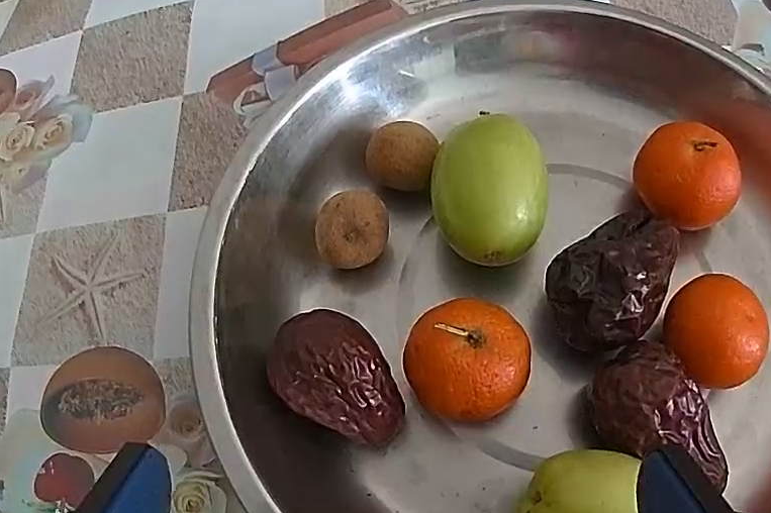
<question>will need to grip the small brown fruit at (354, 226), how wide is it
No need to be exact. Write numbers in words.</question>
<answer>twenty-four millimetres</answer>
